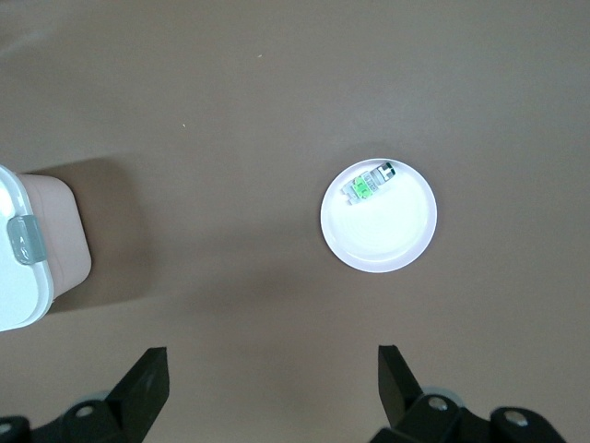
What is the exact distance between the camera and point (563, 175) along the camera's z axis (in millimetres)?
557

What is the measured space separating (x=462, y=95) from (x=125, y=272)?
25.18 inches

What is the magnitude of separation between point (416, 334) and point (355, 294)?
126mm

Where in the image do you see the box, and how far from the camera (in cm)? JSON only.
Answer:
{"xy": [37, 250], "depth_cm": 48.1}

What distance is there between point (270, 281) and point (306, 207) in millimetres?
143

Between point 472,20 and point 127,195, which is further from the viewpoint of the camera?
point 127,195

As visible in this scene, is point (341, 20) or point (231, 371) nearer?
point (341, 20)

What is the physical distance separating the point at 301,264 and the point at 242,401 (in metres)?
0.286

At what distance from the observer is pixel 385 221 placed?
588mm

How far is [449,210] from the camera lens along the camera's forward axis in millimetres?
578

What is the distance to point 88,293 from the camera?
2.131 ft

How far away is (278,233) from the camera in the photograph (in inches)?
23.86

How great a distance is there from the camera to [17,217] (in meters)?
0.472

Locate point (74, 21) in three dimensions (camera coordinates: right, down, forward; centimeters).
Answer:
(-36.7, -33.1, 58.1)

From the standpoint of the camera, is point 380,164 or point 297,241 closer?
point 380,164

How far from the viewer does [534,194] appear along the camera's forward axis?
0.564 m

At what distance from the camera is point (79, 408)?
0.103 metres

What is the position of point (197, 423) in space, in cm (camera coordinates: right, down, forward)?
(-18.8, 37.9, 67.1)
